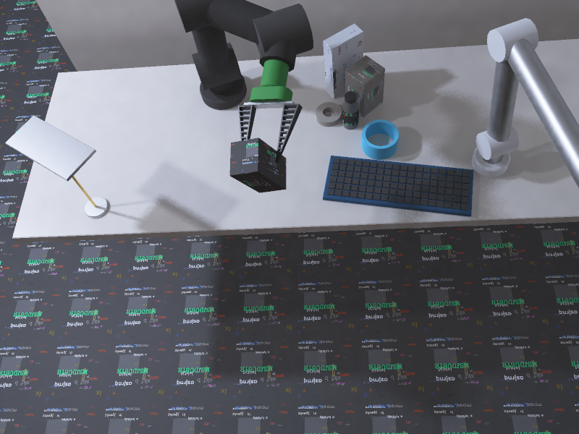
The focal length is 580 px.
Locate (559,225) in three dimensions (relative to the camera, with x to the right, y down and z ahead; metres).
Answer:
(0.969, 0.030, 2.064)

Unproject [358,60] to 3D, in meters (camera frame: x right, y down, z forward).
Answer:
(0.184, -0.417, 1.532)

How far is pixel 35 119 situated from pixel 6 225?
1163 mm

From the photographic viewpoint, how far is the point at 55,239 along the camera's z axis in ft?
4.85

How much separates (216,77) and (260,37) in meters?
0.36

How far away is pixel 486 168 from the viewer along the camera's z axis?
140.2 cm

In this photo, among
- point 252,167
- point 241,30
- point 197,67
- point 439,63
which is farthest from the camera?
point 439,63

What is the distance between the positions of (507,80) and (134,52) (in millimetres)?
1168

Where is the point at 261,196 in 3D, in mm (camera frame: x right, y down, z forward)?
(-71, -52, 1465)

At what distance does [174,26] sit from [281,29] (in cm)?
67.0

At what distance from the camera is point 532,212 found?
1368mm

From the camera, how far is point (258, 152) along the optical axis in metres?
1.12

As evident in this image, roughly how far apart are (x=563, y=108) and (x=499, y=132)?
0.864ft

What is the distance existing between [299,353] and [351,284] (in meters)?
0.30

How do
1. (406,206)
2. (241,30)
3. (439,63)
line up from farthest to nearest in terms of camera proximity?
(439,63), (406,206), (241,30)

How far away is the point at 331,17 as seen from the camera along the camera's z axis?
5.603 feet

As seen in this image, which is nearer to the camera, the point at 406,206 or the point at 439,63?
the point at 406,206

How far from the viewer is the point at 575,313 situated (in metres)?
1.90

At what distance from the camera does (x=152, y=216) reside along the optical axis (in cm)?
146.7

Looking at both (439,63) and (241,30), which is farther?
(439,63)

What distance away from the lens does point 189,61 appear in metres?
1.87

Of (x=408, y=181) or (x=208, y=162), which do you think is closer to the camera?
(x=408, y=181)

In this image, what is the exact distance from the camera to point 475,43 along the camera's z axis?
1.79 m
